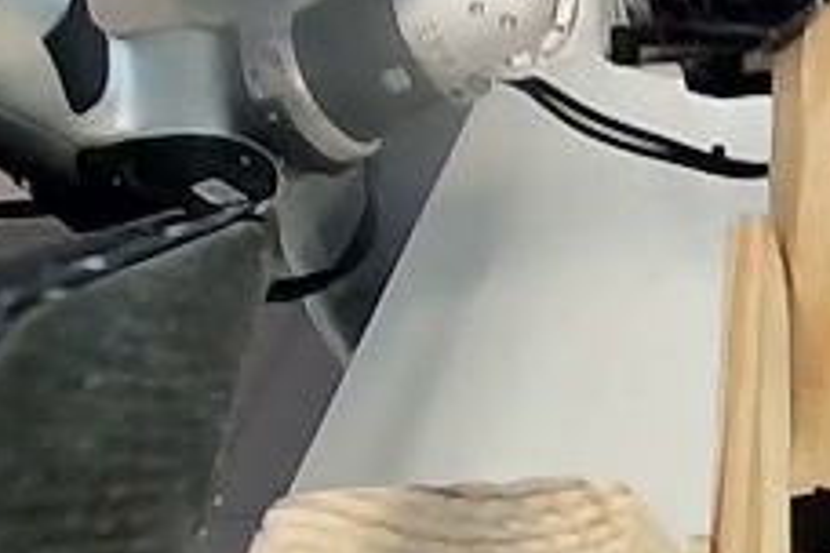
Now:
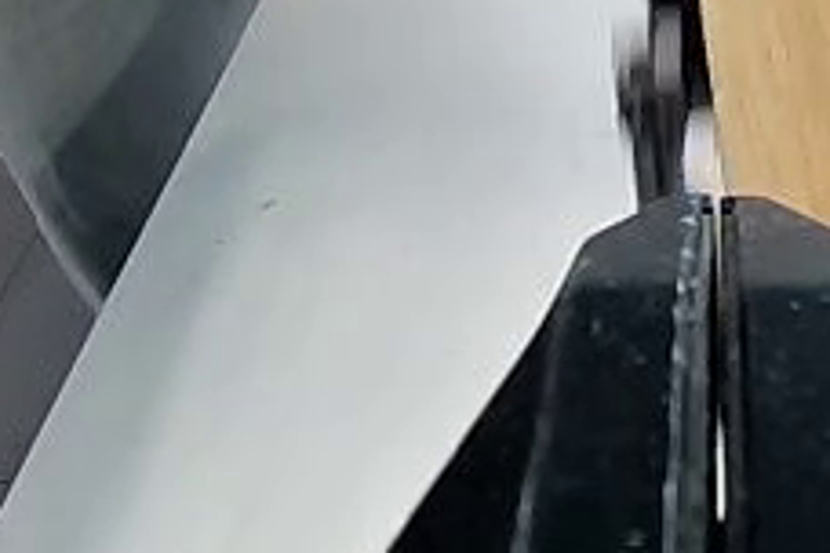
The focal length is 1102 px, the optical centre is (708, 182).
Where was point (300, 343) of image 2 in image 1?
[509, 389]
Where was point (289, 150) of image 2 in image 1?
[502, 217]
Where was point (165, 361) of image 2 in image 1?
[400, 403]
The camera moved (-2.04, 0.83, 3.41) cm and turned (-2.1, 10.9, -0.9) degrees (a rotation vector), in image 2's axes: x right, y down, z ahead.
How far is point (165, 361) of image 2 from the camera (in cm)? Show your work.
Same point in image 1: (400, 403)
Lens distortion: small
Corrected for the turn = (400, 403) rotated by (2.1, -10.9, 0.9) degrees = (158, 369)
Disparity in y = 369 - 361 = 8 px, too small to triangulate
Depth by eye ≈ 38.5 cm
